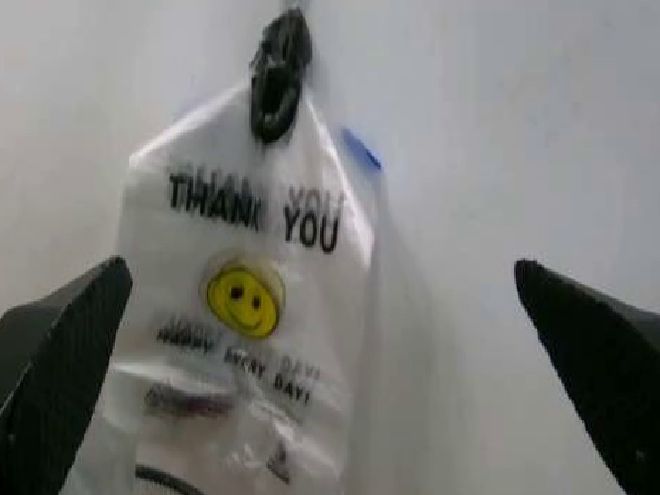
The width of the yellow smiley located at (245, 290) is 0.10 meters.
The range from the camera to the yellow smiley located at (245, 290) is 0.58 meters.
